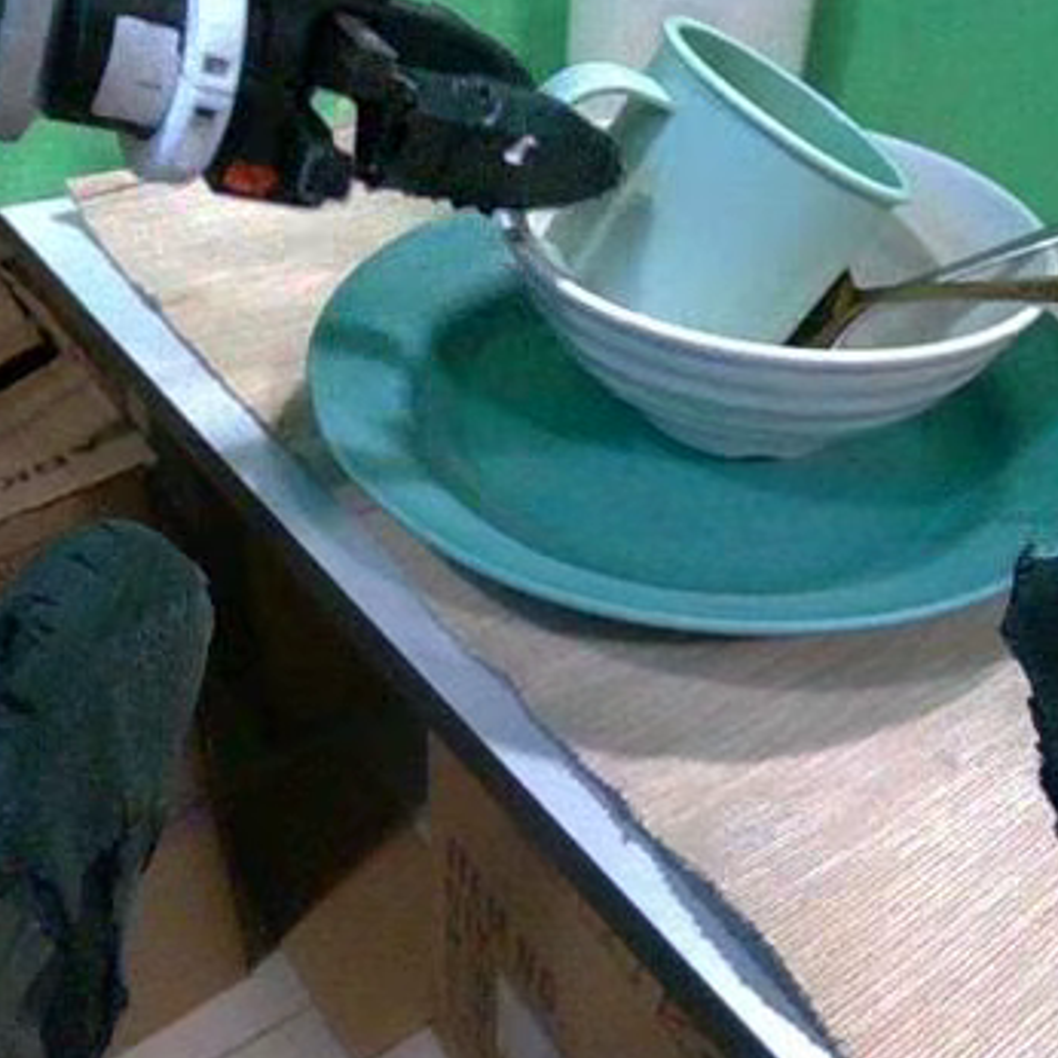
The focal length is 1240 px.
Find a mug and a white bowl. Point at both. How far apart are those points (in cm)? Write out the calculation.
Mug: at (750, 200), depth ~ 30.3 cm
White bowl: at (735, 399), depth ~ 29.3 cm
Difference in the image plane ~ 5.0 cm
Depth difference = 30.3 - 29.3 = 1.0 cm
Straight-line distance = sqrt(difference in the image plane**2 + depth difference**2) = sqrt(5.0**2 + 1.0**2) = 5.1 cm
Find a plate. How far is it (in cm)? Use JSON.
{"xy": [499, 454], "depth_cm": 34.7}
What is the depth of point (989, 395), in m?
0.350
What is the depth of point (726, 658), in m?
0.295
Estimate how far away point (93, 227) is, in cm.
49.0
